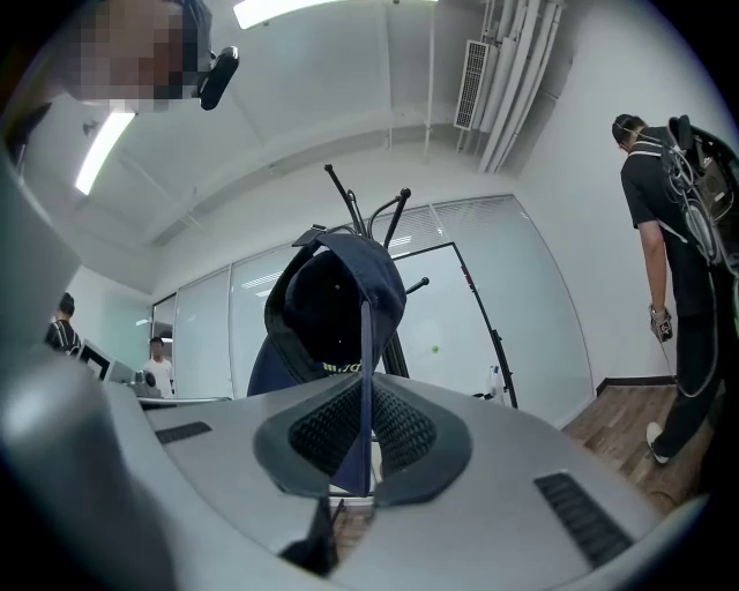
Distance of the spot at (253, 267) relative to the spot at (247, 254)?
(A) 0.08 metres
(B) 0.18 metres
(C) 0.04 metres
(B)
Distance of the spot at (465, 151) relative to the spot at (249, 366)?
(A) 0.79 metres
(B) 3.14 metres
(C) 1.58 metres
(B)
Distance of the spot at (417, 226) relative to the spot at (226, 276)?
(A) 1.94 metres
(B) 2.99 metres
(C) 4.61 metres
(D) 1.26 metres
(A)
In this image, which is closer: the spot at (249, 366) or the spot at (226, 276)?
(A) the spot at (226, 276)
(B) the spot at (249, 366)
(B)
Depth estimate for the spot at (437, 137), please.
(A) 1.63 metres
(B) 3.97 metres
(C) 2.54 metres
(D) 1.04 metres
(A)
